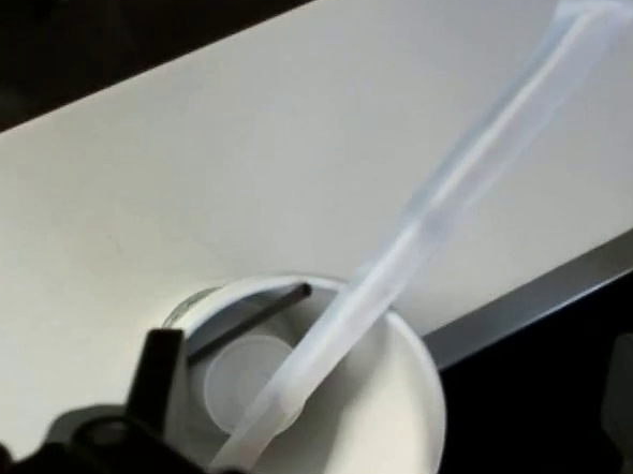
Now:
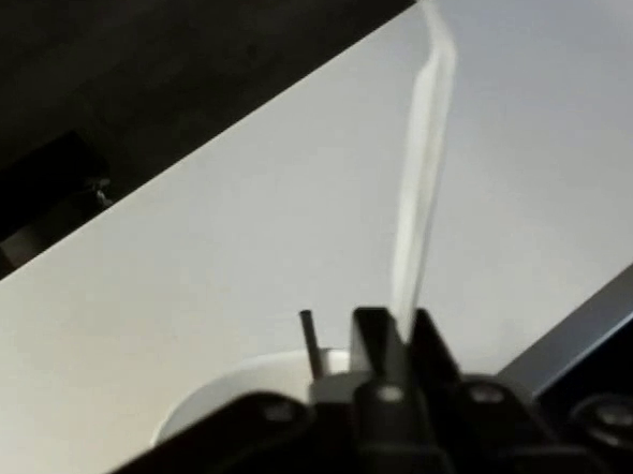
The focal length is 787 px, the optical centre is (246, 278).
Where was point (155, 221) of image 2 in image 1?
[123, 125]
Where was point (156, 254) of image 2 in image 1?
[117, 161]
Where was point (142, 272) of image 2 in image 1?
[100, 176]
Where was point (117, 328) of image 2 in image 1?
[65, 228]
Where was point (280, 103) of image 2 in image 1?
[277, 27]
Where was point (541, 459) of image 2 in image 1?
on the gripper
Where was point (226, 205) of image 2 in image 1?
[199, 124]
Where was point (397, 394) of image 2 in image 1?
on the gripper
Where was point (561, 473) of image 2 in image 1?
on the gripper
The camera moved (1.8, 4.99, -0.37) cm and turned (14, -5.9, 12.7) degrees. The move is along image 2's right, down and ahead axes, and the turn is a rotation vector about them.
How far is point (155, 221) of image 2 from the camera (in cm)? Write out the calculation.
Match in image 1: (123, 125)
Lens distortion: small
Without the rotation = (123, 125) rotated by (-14, 5.9, -12.7) degrees = (197, 340)
Shift in y = 340 - 221 = 119 px
Pixels from centre = 340 - 278 = 62 px
Depth = (focal length * move down - pixels from centre * move ahead) / shift = (787 * 4.99 - 62 * (-0.37)) / 119 = (3927.13 - (-22.94)) / 119 = 3950.07 / 119 = 33.2 cm
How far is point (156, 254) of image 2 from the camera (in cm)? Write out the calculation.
Match in image 1: (117, 161)
Lens distortion: small
Without the rotation = (117, 161) rotated by (-14, 5.9, -12.7) degrees = (198, 375)
Shift in y = 375 - 254 = 121 px
Pixels from centre = 375 - 278 = 97 px
Depth = (focal length * move down - pixels from centre * move ahead) / shift = (787 * 4.99 - 97 * (-0.37)) / 121 = (3927.13 - (-35.89)) / 121 = 3963.02 / 121 = 32.8 cm
